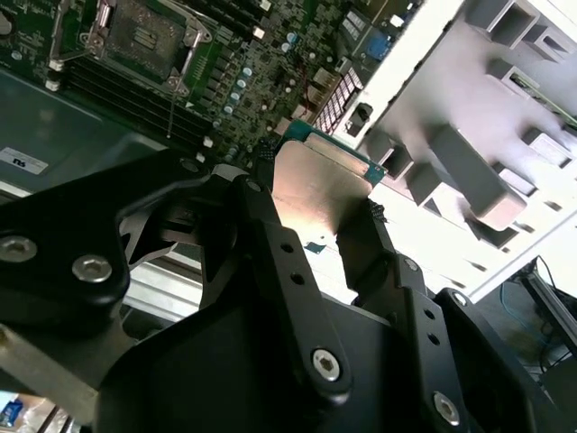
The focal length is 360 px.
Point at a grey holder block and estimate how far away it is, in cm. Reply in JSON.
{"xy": [496, 205], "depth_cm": 26.2}
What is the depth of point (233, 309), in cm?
7.4
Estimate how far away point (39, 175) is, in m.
0.264
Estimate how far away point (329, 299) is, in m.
0.086
